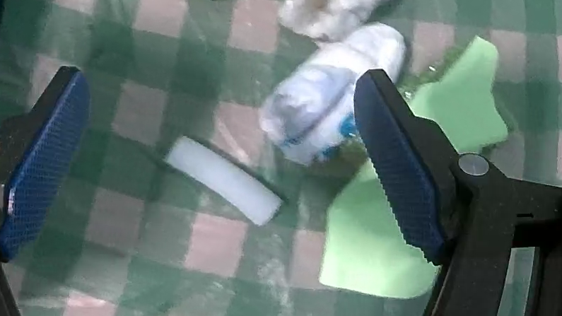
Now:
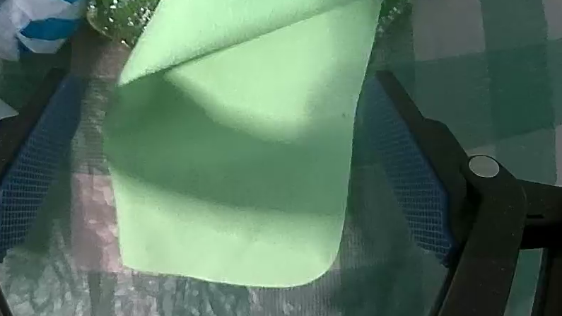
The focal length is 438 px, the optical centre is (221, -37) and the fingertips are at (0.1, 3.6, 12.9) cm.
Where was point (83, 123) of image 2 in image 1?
[310, 201]
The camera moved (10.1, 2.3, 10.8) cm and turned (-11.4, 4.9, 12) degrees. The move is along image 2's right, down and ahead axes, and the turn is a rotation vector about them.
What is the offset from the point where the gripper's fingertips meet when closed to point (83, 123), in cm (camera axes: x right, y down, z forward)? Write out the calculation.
Same point in image 1: (310, 201)
Lens distortion: too large to triangulate
Estimated depth ~ 13.8 cm
Right of the camera ~ -4.8 cm
Down from the camera ~ 5.5 cm
Offset = (right, down, depth) - fingertips = (-4.8, 5.5, 13.8) - (0.1, 3.6, 12.9) = (-4.9, 1.9, 0.9) cm
Between the fingers? no
